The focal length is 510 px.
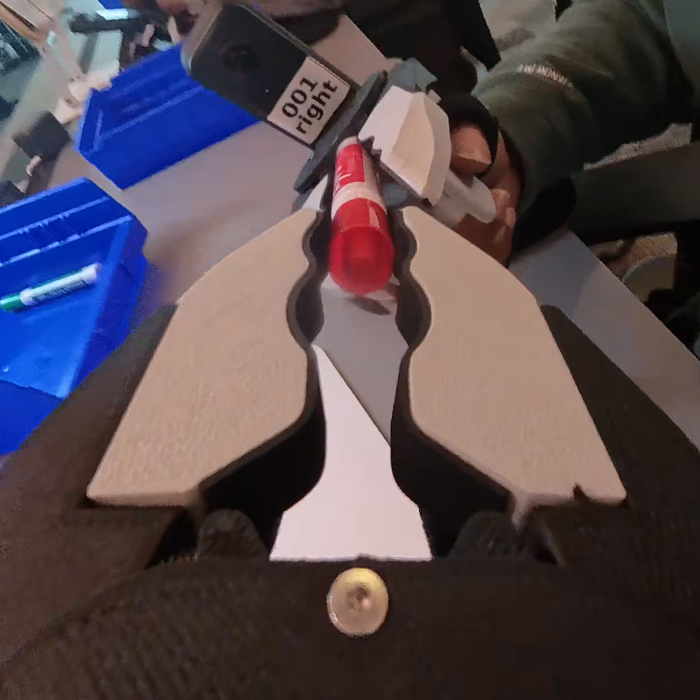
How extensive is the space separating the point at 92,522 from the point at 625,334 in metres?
0.309

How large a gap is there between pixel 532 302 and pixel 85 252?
0.528 metres

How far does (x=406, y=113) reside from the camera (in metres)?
0.159

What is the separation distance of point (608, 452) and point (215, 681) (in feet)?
0.175

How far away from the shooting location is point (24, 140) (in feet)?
2.704

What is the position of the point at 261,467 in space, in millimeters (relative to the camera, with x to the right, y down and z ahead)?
(-12, 14, 72)

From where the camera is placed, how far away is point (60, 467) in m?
0.071

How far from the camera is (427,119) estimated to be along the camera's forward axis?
152mm

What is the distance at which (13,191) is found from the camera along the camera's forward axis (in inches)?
29.59

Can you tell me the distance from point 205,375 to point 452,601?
0.047 meters

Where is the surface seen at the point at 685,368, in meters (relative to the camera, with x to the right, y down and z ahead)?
(0.185, 0.007, 0.282)

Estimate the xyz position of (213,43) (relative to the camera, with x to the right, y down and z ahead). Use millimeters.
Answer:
(-65, -146, 217)

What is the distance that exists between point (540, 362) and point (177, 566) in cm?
5.9

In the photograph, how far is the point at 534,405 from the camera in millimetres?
78

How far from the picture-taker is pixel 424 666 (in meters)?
0.052

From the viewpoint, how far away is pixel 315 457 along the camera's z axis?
0.270 feet

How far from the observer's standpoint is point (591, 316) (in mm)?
316
